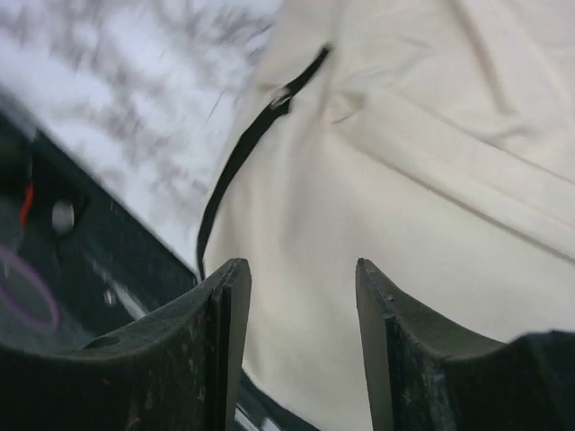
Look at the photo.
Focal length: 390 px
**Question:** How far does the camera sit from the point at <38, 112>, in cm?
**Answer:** That's 45.5 centimetres.

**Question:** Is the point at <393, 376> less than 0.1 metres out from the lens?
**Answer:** yes

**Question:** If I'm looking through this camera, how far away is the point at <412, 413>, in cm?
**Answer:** 6.0 centimetres.

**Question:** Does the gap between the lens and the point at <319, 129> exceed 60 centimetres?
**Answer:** no

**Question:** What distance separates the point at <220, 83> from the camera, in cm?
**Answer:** Roughly 37.3 centimetres from the viewpoint.

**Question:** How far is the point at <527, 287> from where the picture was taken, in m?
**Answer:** About 0.224 metres.

